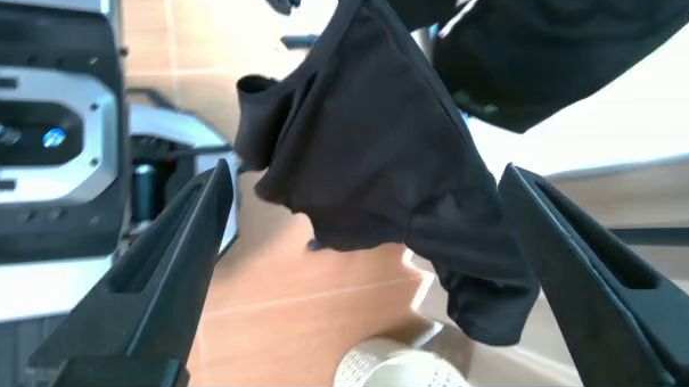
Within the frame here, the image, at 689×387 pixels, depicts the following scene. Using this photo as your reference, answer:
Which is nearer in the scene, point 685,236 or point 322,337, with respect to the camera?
point 685,236

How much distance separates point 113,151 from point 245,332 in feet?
3.14

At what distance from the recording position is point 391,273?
4.294 feet

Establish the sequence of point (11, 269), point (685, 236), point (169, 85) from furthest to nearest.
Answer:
point (169, 85) > point (685, 236) > point (11, 269)

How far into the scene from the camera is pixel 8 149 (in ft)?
1.25

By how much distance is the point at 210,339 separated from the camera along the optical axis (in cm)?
118.5

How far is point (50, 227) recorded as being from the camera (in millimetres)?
372

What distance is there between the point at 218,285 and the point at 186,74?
69.9 centimetres

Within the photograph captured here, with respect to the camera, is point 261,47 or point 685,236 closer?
point 685,236

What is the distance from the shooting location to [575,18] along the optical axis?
582 mm

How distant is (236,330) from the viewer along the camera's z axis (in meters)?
1.20

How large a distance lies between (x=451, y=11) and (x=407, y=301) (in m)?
0.95

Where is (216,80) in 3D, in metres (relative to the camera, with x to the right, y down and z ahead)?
(-0.422, -0.377, 1.216)

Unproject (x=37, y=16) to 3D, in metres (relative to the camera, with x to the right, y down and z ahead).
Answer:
(-0.340, -0.196, 0.398)

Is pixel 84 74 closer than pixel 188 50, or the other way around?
pixel 84 74

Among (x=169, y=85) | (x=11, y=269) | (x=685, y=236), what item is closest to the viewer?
(x=11, y=269)

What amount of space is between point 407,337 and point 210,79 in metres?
1.12

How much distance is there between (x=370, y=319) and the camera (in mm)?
1283

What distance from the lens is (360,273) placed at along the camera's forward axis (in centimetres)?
128.9

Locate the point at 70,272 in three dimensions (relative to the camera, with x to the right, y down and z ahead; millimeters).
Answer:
(-272, 79, 358)

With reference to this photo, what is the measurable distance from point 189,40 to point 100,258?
1.05m

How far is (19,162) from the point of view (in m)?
0.38

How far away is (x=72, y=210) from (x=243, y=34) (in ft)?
3.40
